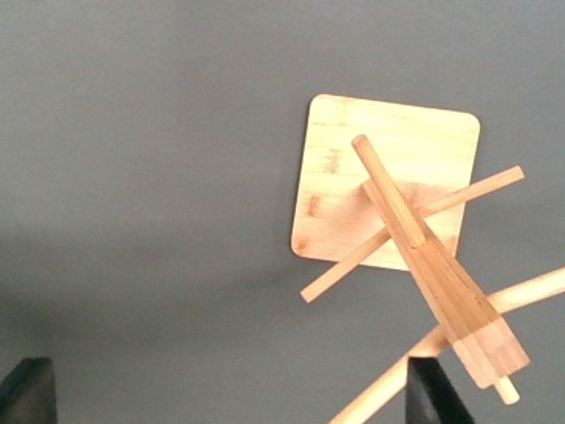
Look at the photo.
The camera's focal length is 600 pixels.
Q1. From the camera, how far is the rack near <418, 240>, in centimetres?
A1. roughly 36 centimetres

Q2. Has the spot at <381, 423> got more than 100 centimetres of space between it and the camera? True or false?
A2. false

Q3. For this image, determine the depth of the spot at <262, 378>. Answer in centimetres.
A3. roughly 64 centimetres

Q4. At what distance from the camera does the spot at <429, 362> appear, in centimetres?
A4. roughly 15 centimetres

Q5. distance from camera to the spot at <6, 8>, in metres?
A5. roughly 0.55 metres

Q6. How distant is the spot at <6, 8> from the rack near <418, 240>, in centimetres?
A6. roughly 44 centimetres

